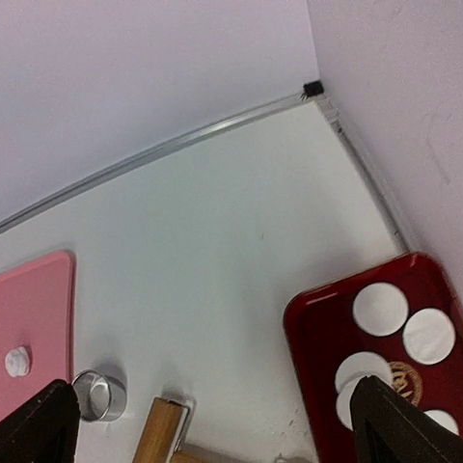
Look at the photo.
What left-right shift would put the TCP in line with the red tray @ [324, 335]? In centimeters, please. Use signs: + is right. 10.1
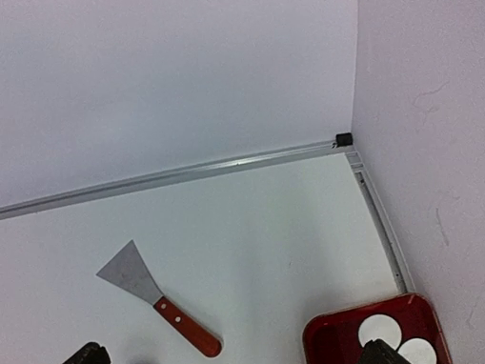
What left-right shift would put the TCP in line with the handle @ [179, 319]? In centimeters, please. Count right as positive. -7.7
